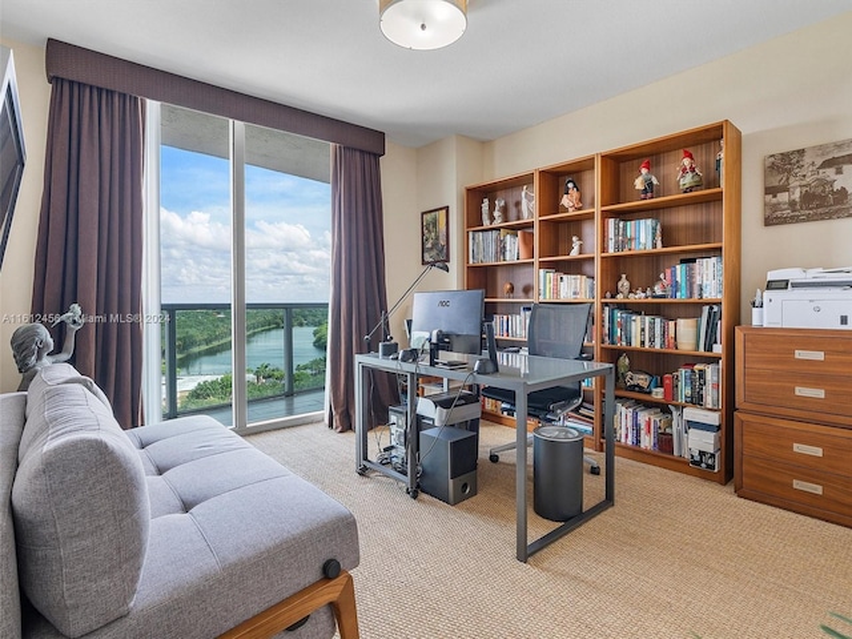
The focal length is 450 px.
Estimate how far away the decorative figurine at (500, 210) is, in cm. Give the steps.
Edges: (500, 197), (498, 224)
Real size ≈ 23.4 cm
Size in the image = √((500 − 498)² + (224 − 197)²) = 27 px
Distance = focal length × real size / size in the image = 450 × 23.4 / 27 = 390.0 cm
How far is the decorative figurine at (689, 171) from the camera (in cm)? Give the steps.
Edges: (683, 150), (692, 191)
Real size ≈ 26.2 cm
Size in the image = √((692 − 683)² + (191 − 150)²) = 42 px
Distance = focal length × real size / size in the image = 450 × 26.2 / 42 = 280.7 cm
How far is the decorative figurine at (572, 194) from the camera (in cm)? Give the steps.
Edges: (570, 177), (570, 212)
Real size ≈ 26.1 cm
Size in the image = 212 − 177 = 35 px
Distance = focal length × real size / size in the image = 450 × 26.1 / 35 = 335.6 cm
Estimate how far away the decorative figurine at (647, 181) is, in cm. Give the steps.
Edges: (640, 164), (654, 197)
Real size ≈ 23.5 cm
Size in the image = √((654 − 640)² + (197 − 164)²) = 36 px
Distance = focal length × real size / size in the image = 450 × 23.5 / 36 = 293.8 cm
